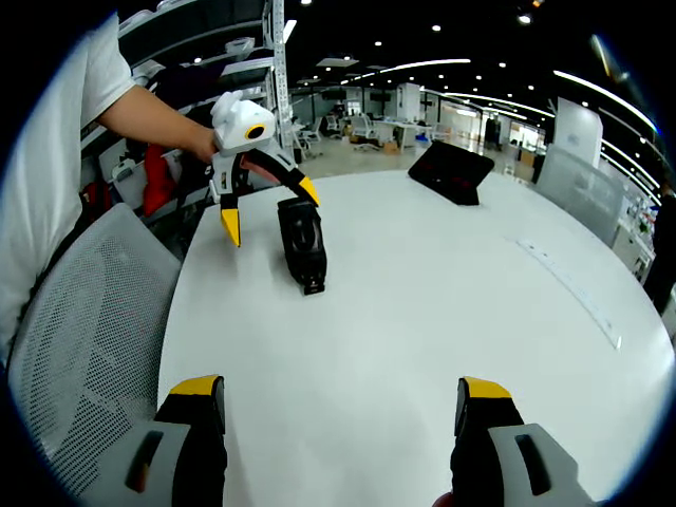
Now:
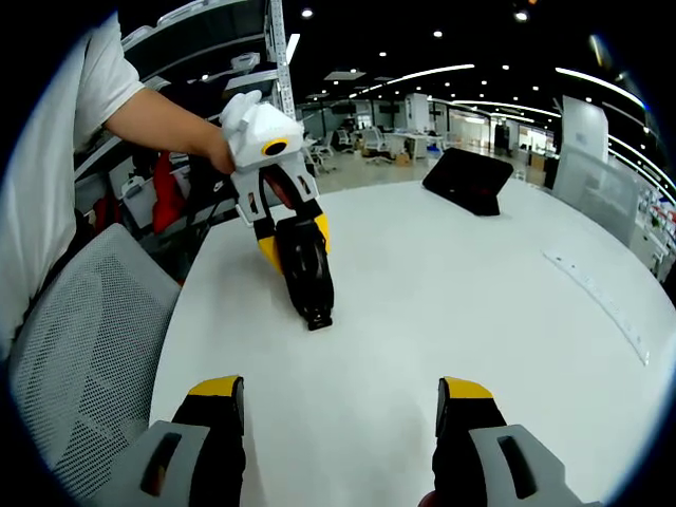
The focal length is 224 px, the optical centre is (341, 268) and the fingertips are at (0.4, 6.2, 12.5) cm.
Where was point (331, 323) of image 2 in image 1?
[324, 290]
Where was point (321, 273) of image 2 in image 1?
[317, 245]
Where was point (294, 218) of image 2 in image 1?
[296, 200]
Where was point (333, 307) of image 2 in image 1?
[326, 276]
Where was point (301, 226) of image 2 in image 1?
[303, 208]
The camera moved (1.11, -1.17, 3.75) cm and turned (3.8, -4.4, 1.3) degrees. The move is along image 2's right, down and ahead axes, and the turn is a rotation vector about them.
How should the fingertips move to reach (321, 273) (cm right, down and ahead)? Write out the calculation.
In image 1: (317, 245)
Lens distortion: small
With the camera's turn undone = (317, 245) rotated by (-3.8, 4.4, -1.3) degrees = (334, 260)
Disparity in x = 334 - 321 = 13 px
Pixels from centre = 334 - 341 = -7 px
Depth = (focal length · move right - pixels from centre · move ahead) / disparity = (224 · 1.11 - (-7) · 3.75) / 13 = (248.64 - (-26.25)) / 13 = 274.89 / 13 = 21.1 cm
Right of the camera = (x - centre x) · depth / focal length = (321 - 341) · 21.1 / 224 = -1.9 cm
Down from the camera = (y - centre y) · depth / focal length = (273 - 268) · 21.1 / 224 = 0.5 cm
From the fingertips = (right, down, depth) - fingertips = (-1.9, 0.5, 21.1) - (0.4, 6.2, 12.5) = (-2.3, -5.7, 8.6) cm
Is that point where the fingertips would close? no
